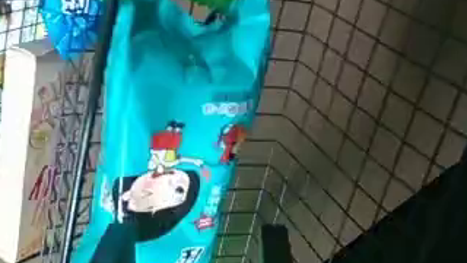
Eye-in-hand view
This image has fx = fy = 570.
move needed by the fingertips to reach the teal chips packet at x=165, y=135, gripper frame
Give it in cm. Positive means right and down and forward.

-1.2, -2.5, 2.6

